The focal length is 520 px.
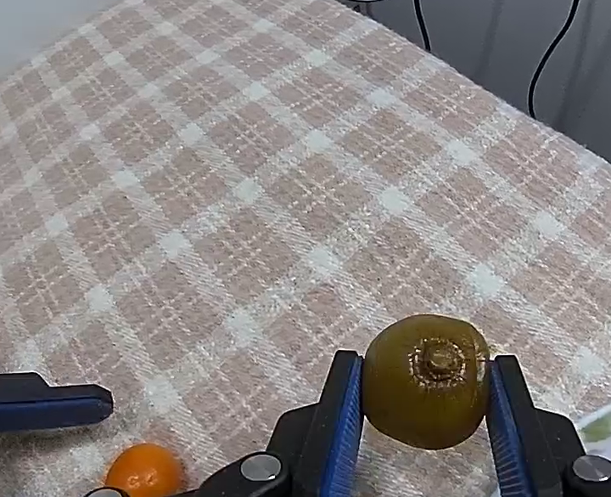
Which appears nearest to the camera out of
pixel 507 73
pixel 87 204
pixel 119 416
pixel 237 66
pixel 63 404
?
pixel 63 404

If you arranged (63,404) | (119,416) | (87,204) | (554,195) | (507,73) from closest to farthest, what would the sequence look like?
(63,404) → (119,416) → (554,195) → (87,204) → (507,73)

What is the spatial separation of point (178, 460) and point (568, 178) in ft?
0.623

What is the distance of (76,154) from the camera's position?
0.248 metres

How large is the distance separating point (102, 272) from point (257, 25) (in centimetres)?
16.5

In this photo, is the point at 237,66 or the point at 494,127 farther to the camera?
the point at 237,66

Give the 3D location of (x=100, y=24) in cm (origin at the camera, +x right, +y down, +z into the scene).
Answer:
(-14.6, -14.6, 31.3)

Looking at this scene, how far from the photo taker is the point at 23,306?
0.667 ft

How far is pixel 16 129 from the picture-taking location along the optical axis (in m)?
0.270

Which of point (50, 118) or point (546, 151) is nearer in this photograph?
point (546, 151)

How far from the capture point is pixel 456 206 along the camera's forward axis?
0.201 meters

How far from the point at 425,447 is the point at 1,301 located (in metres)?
0.191

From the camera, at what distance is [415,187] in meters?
0.207

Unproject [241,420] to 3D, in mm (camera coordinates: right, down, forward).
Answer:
(-23, 58, 170)

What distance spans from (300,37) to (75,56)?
149 millimetres

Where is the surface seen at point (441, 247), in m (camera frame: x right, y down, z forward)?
(0.051, 0.000, 0.192)

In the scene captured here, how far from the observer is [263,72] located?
0.849ft

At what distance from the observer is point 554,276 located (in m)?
0.180

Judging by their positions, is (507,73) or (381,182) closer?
(381,182)

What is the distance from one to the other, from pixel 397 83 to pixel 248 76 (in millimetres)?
77

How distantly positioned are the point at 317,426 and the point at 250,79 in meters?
0.205

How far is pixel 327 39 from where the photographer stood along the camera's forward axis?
0.266 metres

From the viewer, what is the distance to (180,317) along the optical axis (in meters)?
0.193
